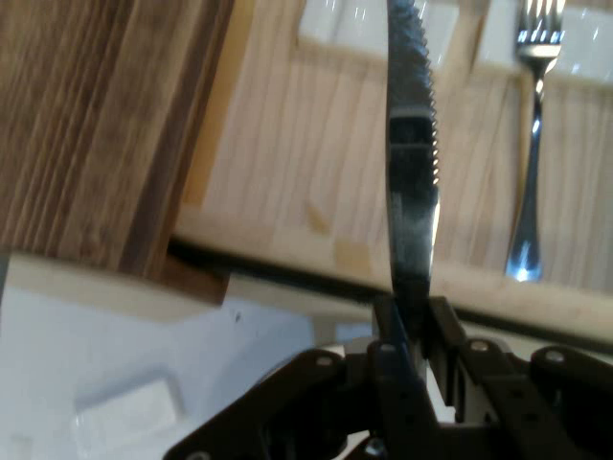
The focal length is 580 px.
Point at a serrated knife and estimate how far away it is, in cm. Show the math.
Pixel: (412, 182)
Endpoints: (386, 166), (437, 166)
Apparent size = 437 - 386 = 51 px
True size ≈ 1.4 cm
Depth = focal length × true size / apparent size = 580 × 1.4 / 51 = 15.9 cm
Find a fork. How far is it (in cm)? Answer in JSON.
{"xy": [533, 144], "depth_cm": 38.3}
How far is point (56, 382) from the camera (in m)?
0.421
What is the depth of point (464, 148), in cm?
39.0
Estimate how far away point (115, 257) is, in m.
0.288
